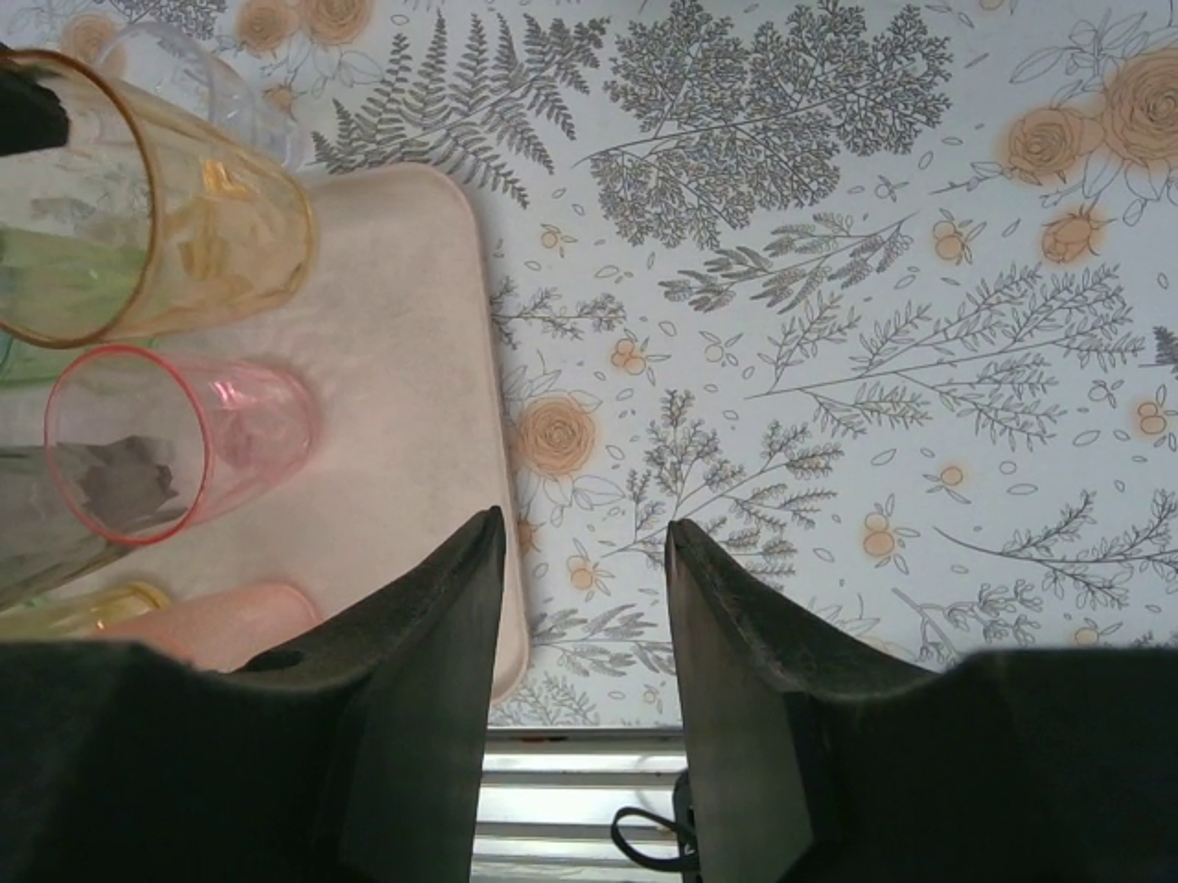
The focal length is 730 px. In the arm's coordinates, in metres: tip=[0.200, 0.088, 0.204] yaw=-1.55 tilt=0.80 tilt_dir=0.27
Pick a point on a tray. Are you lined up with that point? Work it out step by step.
Tray: at (415, 368)
Spot straight below the gripper: (694, 440)
Offset right in the image ≈ -0.137 m
Offset up in the image ≈ 0.032 m
Image right, in the arm's axes = (cos(yaw), sin(yaw)) = (cos(-1.55), sin(-1.55)) = (0.021, -1.000)
Image up, in the arm's axes = (-sin(yaw), cos(yaw)) = (1.000, 0.021)
Move = offset right · image right + offset up · image up = -0.137 · (0.021, -1.000) + 0.032 · (1.000, 0.021) = (0.029, 0.138) m
Goal = tip + move = (0.200, 0.088) + (0.029, 0.138) = (0.229, 0.226) m
Length of the move = √(0.029² + 0.138²) = 0.141 m
Lined up (within 0.02 m)? 0.141 ≥ 0.02, so no
